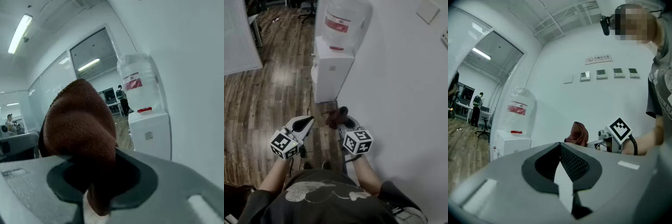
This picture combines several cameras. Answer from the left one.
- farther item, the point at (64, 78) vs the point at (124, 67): point at (64, 78)
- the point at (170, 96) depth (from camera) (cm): 40.7
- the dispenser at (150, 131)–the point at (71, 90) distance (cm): 57.5
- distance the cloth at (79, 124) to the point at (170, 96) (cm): 49.5
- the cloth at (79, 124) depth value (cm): 7.2
